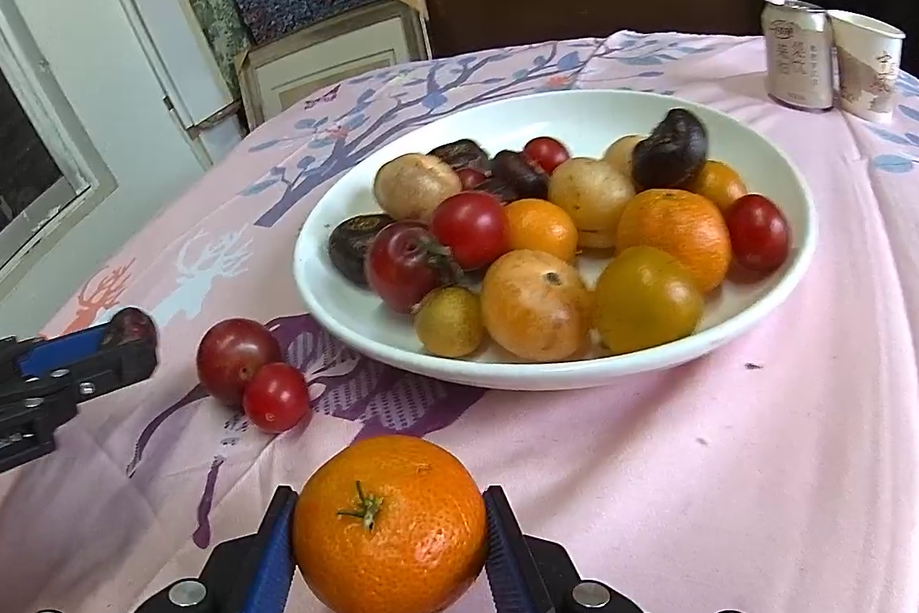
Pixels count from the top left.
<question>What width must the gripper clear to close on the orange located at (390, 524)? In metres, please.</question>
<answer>0.044 m</answer>
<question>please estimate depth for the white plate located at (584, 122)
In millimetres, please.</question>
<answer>280 mm</answer>
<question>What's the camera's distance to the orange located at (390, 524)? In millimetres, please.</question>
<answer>100 mm</answer>
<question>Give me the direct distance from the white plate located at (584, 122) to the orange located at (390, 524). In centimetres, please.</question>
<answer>29.4 cm</answer>
